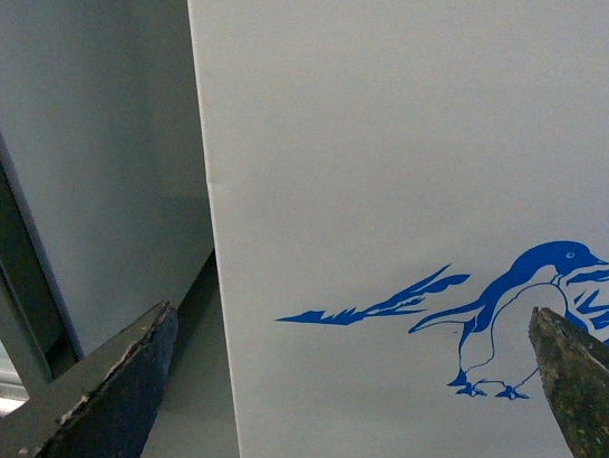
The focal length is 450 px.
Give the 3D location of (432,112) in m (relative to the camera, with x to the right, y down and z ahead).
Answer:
(0.058, -0.053, 0.201)

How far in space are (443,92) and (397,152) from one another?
0.113ft

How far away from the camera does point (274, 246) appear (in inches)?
10.01

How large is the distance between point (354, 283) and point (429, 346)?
0.068 m

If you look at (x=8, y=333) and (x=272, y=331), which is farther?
(x=8, y=333)

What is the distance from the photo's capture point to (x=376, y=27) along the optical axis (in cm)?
18.2

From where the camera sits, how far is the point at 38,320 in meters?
0.444

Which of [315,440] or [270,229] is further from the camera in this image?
[315,440]

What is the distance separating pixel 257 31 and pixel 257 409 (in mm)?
258

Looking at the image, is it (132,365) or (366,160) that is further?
(366,160)

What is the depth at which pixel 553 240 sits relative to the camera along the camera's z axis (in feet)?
0.758

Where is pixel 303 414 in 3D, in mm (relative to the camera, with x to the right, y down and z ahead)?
(0, 134, 321)

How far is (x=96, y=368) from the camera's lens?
7.6 centimetres

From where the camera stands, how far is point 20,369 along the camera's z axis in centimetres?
46.6

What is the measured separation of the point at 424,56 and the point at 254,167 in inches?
3.79

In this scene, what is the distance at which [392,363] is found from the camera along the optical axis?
28.7cm

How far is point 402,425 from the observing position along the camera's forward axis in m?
0.316
